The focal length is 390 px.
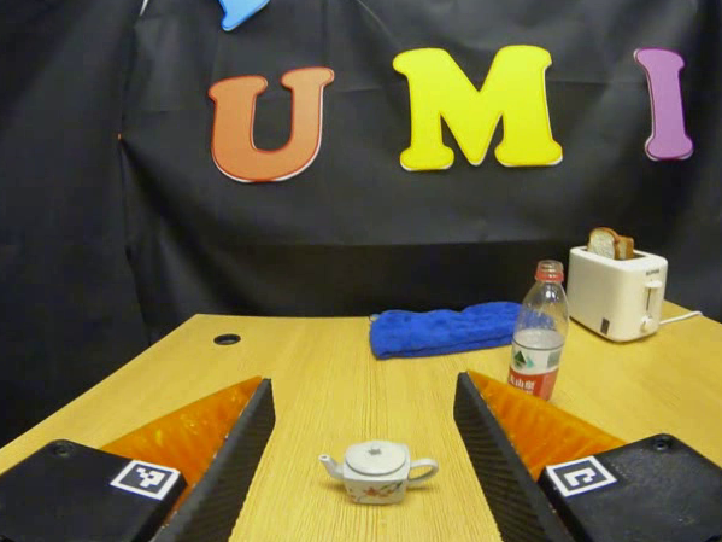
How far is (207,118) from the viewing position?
81.4 centimetres

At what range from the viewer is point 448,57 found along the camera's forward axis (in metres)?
0.686

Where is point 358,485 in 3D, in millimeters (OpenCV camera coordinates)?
(-2, 204, 274)

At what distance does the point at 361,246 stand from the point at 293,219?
0.160 meters

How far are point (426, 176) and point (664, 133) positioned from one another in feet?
1.854

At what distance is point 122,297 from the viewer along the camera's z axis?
85.7cm

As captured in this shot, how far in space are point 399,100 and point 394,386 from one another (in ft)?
2.050

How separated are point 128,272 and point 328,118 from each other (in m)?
0.669

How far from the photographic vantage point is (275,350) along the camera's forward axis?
0.673 metres

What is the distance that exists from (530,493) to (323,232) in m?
0.753

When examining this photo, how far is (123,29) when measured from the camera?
0.731m

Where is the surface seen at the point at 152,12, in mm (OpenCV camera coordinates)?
(-640, -842, 773)

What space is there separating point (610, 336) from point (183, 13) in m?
1.368

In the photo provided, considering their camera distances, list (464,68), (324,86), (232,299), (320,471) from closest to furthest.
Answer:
(320,471), (464,68), (324,86), (232,299)

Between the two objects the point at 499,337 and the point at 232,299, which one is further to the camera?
the point at 232,299

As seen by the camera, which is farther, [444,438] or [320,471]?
[444,438]

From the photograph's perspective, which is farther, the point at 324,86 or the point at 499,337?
the point at 324,86

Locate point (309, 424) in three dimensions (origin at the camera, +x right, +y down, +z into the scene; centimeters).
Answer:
(-6.3, 21.8, 44.3)

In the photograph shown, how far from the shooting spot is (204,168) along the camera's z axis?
81.8 centimetres

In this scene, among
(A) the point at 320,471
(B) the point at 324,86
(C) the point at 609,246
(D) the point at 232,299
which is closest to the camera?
(A) the point at 320,471

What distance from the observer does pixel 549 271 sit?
1.159 feet

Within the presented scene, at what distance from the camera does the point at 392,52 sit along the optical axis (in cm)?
71.1

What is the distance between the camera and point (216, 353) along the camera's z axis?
2.139ft
